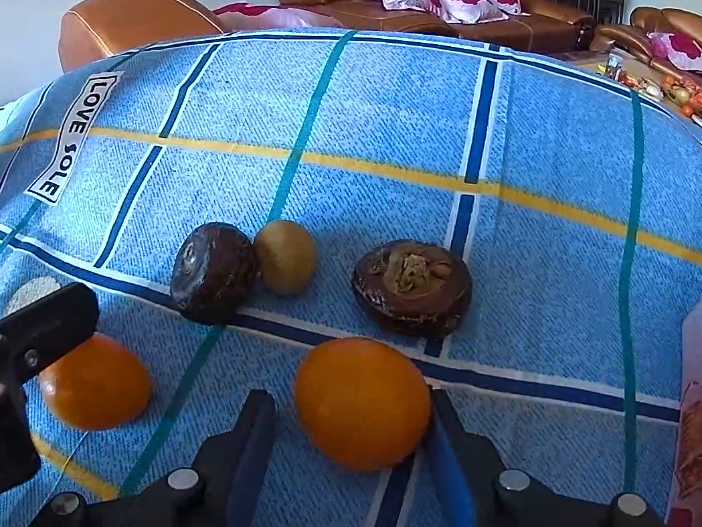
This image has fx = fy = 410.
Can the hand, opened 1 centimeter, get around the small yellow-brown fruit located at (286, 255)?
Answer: no
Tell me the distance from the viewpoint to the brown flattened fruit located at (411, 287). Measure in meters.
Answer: 0.134 meters.
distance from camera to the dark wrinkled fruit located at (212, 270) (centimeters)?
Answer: The camera is 13.4 centimeters from the dark wrinkled fruit located at (212, 270).
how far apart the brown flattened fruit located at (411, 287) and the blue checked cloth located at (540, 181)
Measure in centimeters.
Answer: They're about 8.2 centimeters apart.
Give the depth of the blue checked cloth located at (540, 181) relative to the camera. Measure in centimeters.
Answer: Roughly 15.9 centimeters from the viewpoint.
